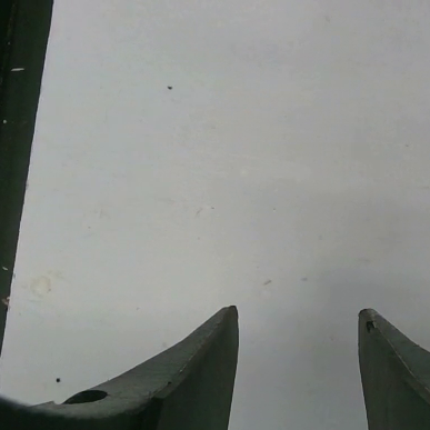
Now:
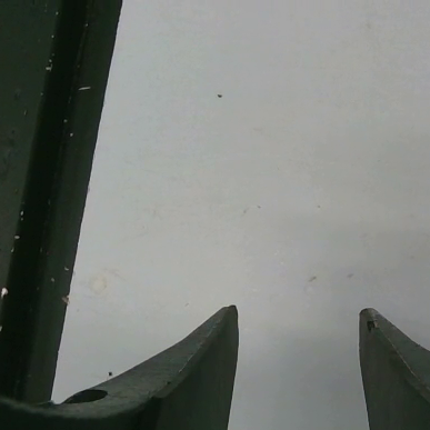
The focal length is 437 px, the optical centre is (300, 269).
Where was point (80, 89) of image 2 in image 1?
[13, 70]
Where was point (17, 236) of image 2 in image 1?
out of view
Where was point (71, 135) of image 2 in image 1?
[4, 121]
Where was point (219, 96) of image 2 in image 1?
[169, 88]
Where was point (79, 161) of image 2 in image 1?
[15, 152]
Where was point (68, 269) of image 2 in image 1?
[7, 269]
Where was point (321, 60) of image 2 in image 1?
[278, 54]
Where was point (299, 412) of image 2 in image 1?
[254, 414]
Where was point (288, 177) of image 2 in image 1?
[242, 177]
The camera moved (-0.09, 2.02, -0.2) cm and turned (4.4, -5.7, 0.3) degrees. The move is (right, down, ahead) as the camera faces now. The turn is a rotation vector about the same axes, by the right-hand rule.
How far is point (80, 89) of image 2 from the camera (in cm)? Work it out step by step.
Same point in image 1: (13, 70)
Lens distortion: too large to triangulate
Depth by eye ≈ 26.9 cm
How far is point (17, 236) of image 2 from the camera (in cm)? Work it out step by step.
Same point in image 1: out of view, so can't triangulate
Depth by eye ≈ 24.6 cm
